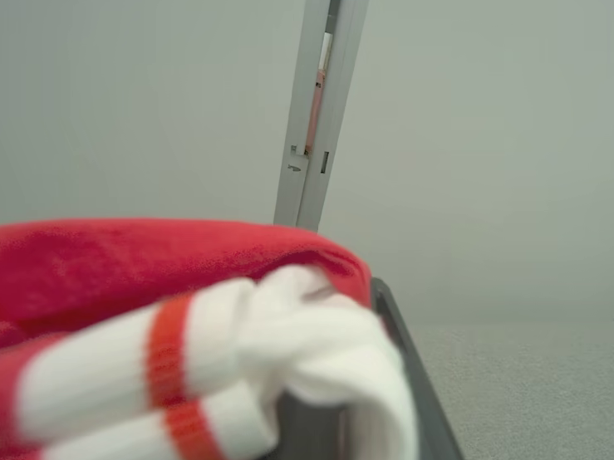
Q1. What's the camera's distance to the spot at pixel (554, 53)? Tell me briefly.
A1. Around 63.5 centimeters.

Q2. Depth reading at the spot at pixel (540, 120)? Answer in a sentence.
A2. That's 68.4 centimeters.

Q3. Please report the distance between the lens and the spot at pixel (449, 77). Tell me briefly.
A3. Around 61.9 centimeters.

